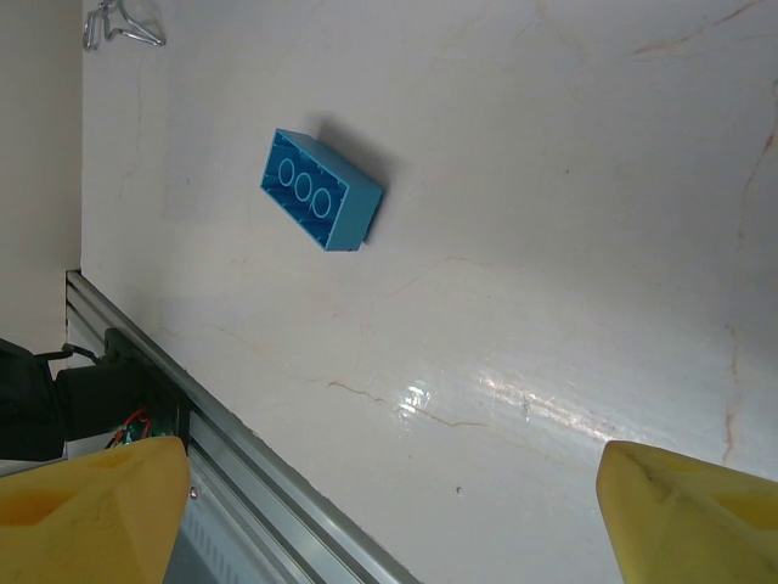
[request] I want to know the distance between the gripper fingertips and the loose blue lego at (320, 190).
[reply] It measures 144 mm.
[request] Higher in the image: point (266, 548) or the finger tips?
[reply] In the image, the finger tips appear higher than point (266, 548).
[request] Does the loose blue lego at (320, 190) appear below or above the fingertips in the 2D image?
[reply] In the 2D image, the loose blue lego at (320, 190) is above the fingertips.
